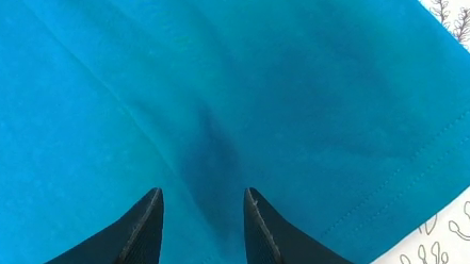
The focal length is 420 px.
In this image, is the teal cloth located at [81, 47] less than 13 cm from the tips of the fingers? -> yes
